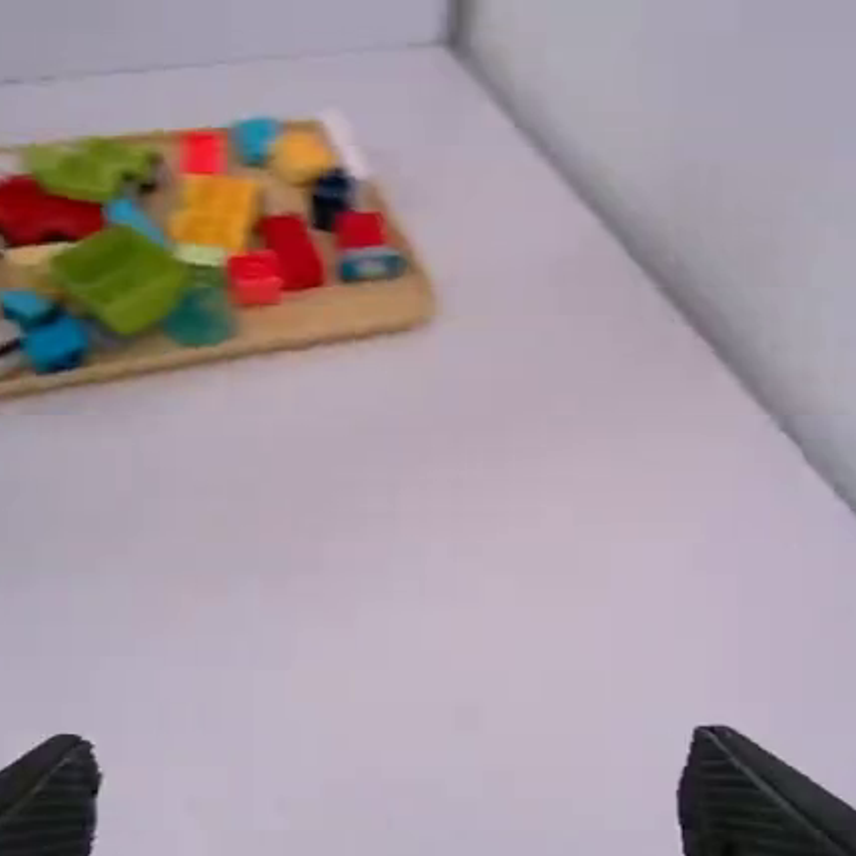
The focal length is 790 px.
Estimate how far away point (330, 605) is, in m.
0.419
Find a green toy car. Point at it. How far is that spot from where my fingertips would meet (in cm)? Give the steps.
Where the fingertips would meet: pixel (395, 775), depth ≈ 9.5 cm
Green toy car: pixel (96, 168), depth ≈ 56.6 cm
Ahead = object depth - fingertip depth = 56.6 - 9.5 = 47.1 cm
Right of the fingertips ≈ -21.4 cm
Down from the fingertips ≈ -26.7 cm
Total distance = √(ahead² + right² + down²) = √(47.1² + (-21.4)² + (-26.7)²) = 58.2 cm
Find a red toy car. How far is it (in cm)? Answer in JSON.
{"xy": [16, 214], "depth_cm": 53.9}
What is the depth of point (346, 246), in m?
0.569
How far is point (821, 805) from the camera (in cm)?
7.1
